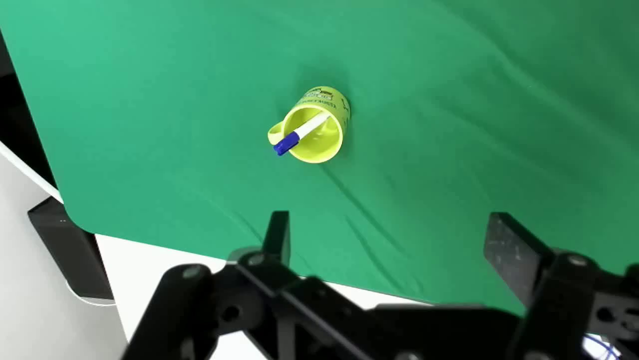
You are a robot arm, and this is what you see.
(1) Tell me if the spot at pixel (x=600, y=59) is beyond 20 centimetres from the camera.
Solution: yes
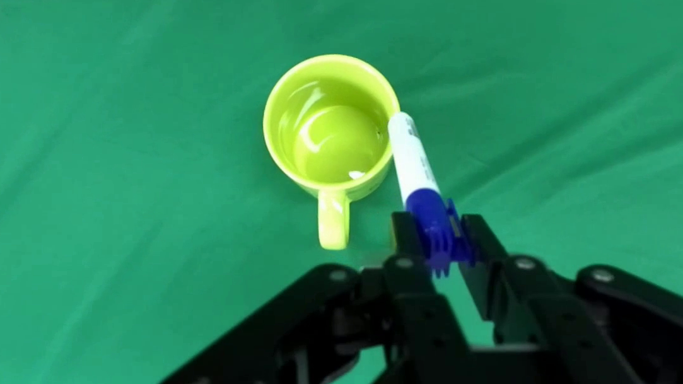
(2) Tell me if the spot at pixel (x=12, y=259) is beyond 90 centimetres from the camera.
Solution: no
